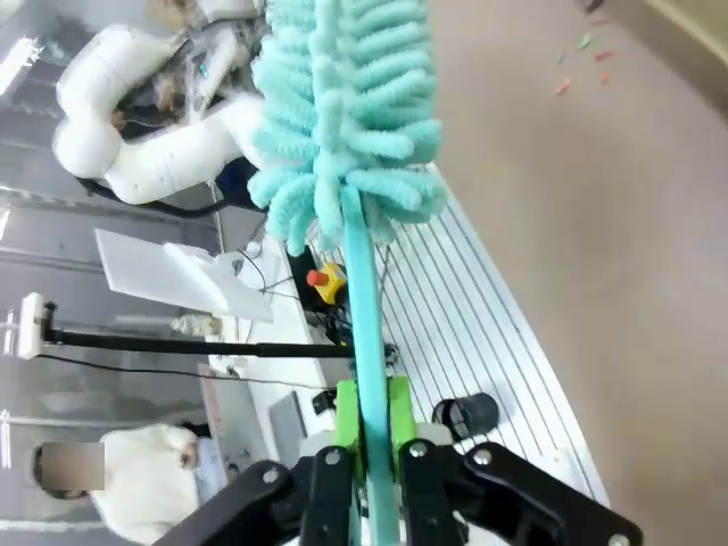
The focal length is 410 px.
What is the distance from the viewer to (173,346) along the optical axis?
48.9 centimetres

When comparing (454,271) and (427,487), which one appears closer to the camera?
(427,487)

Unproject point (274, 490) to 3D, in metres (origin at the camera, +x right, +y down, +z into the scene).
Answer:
(-0.021, 0.052, 0.095)

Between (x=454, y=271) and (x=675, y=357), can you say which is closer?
(x=675, y=357)

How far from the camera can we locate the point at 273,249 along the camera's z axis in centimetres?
118.7

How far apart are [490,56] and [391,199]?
2.094 ft

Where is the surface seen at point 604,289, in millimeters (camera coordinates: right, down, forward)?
(302, 4, 444)

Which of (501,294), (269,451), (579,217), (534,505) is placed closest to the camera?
(534,505)

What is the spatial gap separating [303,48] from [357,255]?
0.090 m

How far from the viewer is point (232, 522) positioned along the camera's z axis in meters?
0.086

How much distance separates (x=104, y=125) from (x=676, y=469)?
0.943 m

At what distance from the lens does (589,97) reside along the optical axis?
0.476 metres

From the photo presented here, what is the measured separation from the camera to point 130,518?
4.149ft

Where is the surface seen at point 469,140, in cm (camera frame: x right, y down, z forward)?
(19.4, -25.1, 66.8)

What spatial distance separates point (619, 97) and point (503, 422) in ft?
1.689

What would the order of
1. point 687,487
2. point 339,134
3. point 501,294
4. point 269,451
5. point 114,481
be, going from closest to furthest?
1. point 339,134
2. point 687,487
3. point 501,294
4. point 269,451
5. point 114,481

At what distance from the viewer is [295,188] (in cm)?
14.9

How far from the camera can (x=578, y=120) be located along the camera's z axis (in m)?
0.493

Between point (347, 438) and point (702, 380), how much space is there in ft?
1.386

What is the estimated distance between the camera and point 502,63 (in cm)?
60.1

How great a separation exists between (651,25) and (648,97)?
0.393ft

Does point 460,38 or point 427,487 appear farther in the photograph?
point 460,38

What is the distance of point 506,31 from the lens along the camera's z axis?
592 mm
